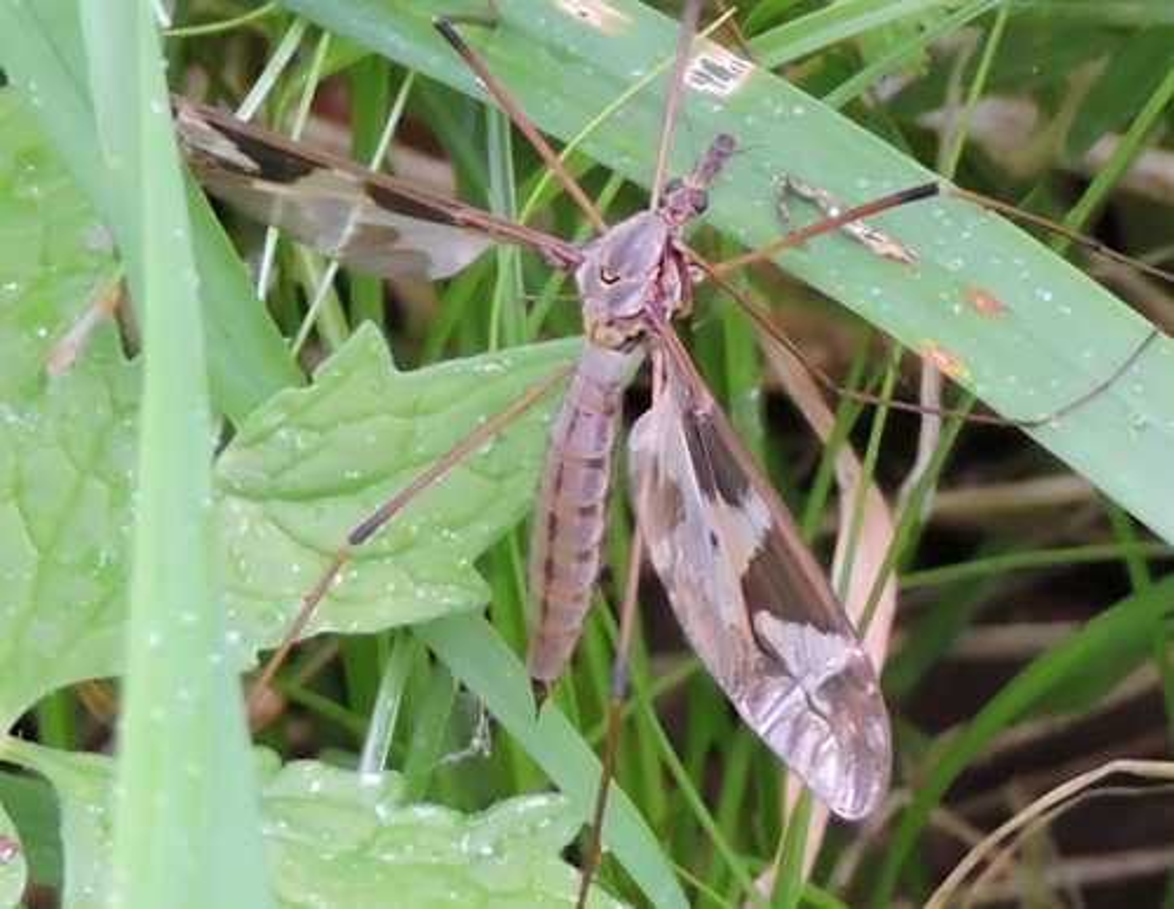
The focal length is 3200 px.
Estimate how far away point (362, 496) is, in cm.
16.9
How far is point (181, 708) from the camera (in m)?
0.130
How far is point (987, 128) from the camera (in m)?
0.214
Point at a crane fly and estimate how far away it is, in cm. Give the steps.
Location: (670, 447)
Edge pixels: (191, 102), (888, 764)
Size in the image = sqrt((888 - 191)^2 + (764 - 102)^2) = 961 px
Physical size: about 5.3 cm
Distance = focal length * physical size / size in the image = 3200 * 5.3 / 961 = 17.6 cm
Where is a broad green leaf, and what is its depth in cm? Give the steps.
Location: (358, 473)
Edge pixels: (231, 586), (574, 351)
Size in the image = sqrt((574 - 231)^2 + (586 - 351)^2) = 416 px
Physical size: about 2.2 cm
Distance = focal length * physical size / size in the image = 3200 * 2.2 / 416 = 16.9 cm
